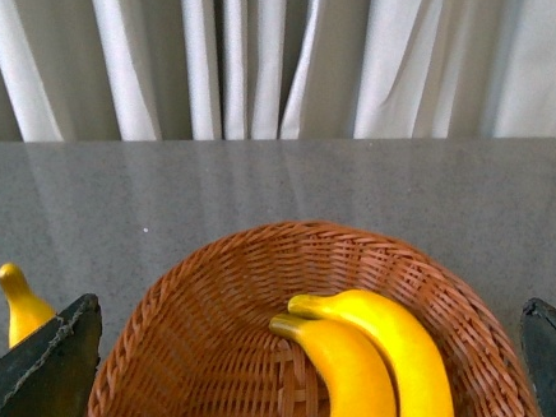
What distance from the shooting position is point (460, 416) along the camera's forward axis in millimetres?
312

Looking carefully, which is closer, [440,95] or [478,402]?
[478,402]

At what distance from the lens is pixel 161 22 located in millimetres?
616

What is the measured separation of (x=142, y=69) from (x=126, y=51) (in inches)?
1.18

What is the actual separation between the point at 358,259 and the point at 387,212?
15.6 cm

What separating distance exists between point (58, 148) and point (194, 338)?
1.371ft

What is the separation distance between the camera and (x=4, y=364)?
76 mm

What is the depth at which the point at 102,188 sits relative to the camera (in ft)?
1.915

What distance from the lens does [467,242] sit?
49.7 cm

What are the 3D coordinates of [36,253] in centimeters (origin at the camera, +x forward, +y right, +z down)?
(48.5, -23.3, 4.3)

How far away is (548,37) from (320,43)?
10.65 inches

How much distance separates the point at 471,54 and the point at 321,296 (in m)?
0.404

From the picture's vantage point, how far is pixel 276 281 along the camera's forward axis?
1.333 feet

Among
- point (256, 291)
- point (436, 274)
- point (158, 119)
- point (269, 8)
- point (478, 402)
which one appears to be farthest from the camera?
point (158, 119)

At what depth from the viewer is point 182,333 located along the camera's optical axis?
35.6 cm

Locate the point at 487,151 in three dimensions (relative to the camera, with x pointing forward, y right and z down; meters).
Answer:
(0.656, 0.270, -0.074)

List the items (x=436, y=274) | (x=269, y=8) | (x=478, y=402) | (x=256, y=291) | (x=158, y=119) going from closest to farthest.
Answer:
(x=478, y=402)
(x=436, y=274)
(x=256, y=291)
(x=269, y=8)
(x=158, y=119)

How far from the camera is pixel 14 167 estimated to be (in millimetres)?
623

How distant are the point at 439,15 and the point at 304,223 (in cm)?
32.2

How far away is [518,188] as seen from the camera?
0.582 meters

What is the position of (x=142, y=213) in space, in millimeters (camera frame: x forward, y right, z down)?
(540, -145, 5)

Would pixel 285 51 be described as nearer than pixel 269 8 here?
No

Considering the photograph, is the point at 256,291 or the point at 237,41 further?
the point at 237,41
